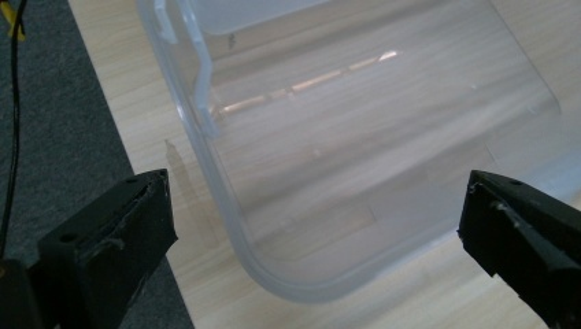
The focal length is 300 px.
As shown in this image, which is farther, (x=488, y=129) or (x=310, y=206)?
(x=488, y=129)

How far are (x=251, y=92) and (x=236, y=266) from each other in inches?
5.44

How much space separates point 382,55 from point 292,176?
141mm

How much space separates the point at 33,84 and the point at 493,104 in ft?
3.607

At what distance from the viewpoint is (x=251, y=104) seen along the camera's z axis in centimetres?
24.6

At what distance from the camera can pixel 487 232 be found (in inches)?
3.13

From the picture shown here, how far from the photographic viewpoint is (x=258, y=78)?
0.826ft

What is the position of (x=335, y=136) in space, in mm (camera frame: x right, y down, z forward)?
(37, -24, 247)

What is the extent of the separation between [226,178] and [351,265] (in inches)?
4.53

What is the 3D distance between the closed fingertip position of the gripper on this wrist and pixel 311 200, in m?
0.121

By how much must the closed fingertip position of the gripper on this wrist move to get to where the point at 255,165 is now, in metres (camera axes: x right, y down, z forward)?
(-0.037, -0.007, 0.121)

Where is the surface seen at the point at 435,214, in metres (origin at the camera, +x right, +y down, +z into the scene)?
(0.117, 0.040, 0.241)

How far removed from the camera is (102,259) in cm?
6.1

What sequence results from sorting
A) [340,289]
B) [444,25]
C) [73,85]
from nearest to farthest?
[340,289] → [444,25] → [73,85]

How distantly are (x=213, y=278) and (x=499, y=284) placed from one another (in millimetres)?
222

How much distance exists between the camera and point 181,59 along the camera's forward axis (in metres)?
0.249

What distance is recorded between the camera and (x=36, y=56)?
865 millimetres

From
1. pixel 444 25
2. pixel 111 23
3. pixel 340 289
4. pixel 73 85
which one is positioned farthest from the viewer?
pixel 73 85

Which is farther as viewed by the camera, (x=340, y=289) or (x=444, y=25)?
(x=444, y=25)

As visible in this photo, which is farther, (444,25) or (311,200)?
(444,25)

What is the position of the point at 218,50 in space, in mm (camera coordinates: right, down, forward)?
(-62, -98, 254)

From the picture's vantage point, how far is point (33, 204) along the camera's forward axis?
764mm

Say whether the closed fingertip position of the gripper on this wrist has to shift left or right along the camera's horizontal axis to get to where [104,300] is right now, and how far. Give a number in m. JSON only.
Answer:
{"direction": "left", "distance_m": 0.049}

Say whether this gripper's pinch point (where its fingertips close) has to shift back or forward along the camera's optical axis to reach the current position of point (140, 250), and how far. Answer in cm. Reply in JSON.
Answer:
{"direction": "back", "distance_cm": 3.8}

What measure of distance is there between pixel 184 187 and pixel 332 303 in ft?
0.457

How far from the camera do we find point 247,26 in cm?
26.2

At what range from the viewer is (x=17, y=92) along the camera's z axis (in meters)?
0.826
